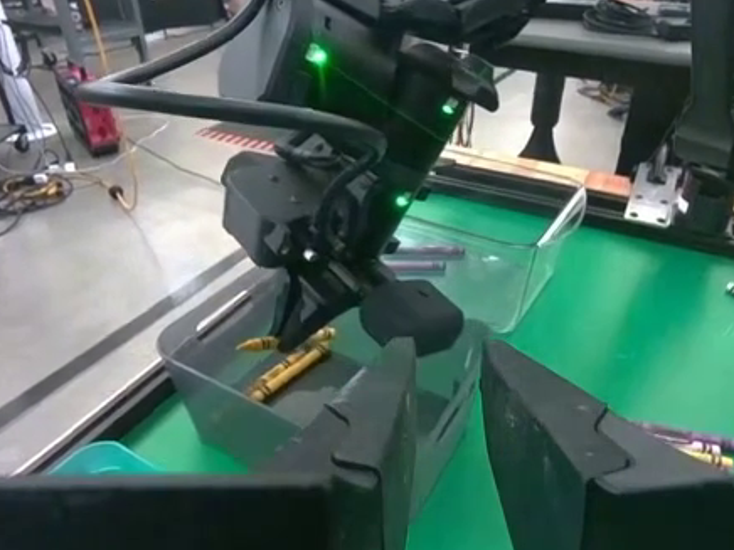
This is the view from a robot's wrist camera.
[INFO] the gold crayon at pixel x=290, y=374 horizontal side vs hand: Left.
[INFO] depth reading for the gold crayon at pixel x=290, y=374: 430 millimeters.
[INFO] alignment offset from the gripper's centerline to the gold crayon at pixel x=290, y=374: 98 millimeters to the left / 171 millimeters down.
